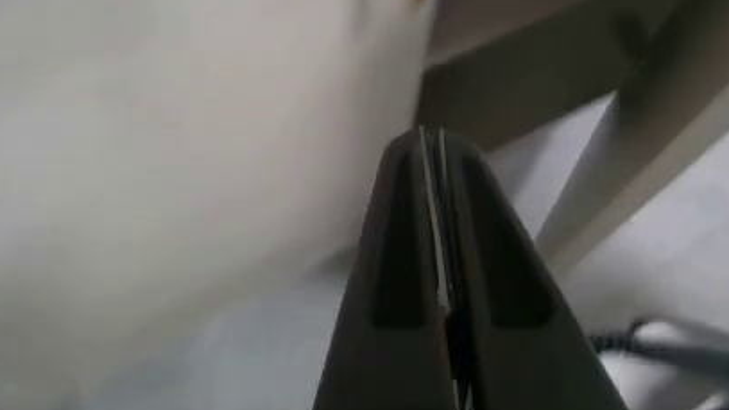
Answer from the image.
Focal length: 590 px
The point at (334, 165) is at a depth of 0.488 meters.
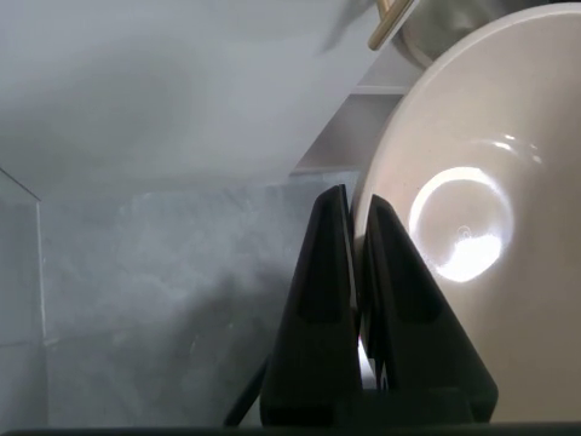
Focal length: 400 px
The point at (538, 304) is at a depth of 0.165 meters.
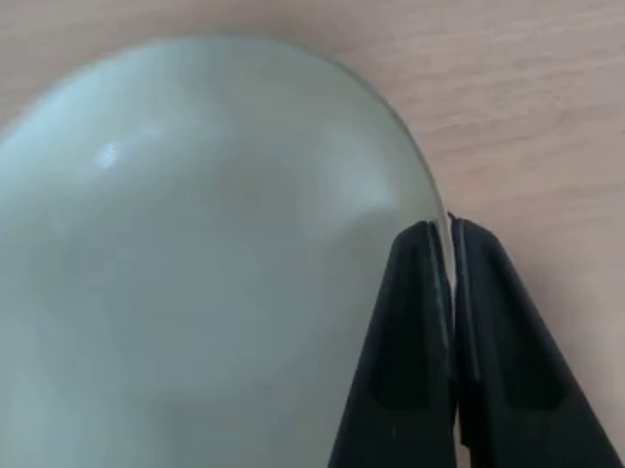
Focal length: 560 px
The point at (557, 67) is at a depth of 0.158 meters.
